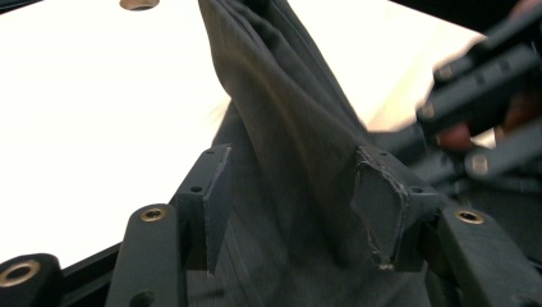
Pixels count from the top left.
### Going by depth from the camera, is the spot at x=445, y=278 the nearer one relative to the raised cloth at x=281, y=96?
yep

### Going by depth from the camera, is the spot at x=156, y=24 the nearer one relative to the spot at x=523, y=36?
nope

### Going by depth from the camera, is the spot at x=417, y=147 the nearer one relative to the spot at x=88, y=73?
yep

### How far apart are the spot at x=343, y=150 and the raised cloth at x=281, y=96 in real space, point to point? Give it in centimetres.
3.8 cm

